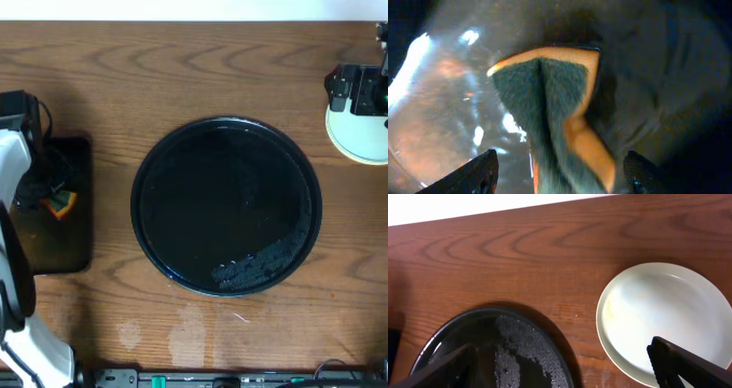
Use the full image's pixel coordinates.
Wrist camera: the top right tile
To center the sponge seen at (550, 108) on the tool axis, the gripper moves 0.5 centimetres left and 2.8 centimetres up.
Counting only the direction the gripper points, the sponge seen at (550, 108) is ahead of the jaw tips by 0.7 centimetres.
